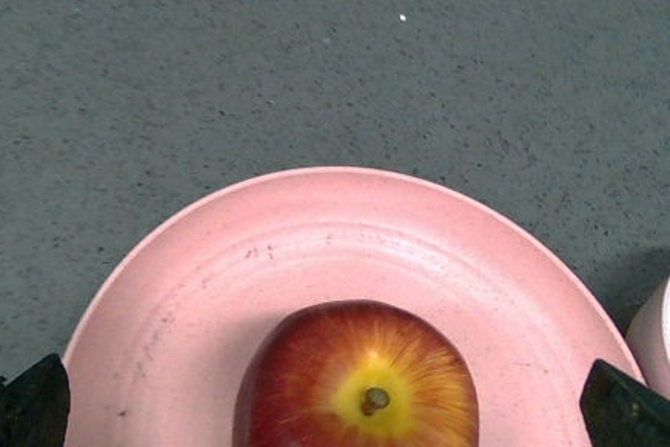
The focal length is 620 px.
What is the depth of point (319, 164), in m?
0.304
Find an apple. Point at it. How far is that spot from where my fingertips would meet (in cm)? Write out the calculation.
Where the fingertips would meet: pixel (324, 380), depth ~ 10.2 cm
Apple: pixel (358, 416), depth ~ 17.1 cm
Forward = object depth - fingertip depth = 17.1 - 10.2 = 6.9 cm
Right of the fingertips ~ 1.6 cm
Down from the fingertips ~ 2.3 cm
Distance = sqrt(forward**2 + right**2 + down**2) = sqrt(6.9**2 + 1.6**2 + 2.3**2) = 7.4 cm
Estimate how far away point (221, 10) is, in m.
0.347
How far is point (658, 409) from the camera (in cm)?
8.6
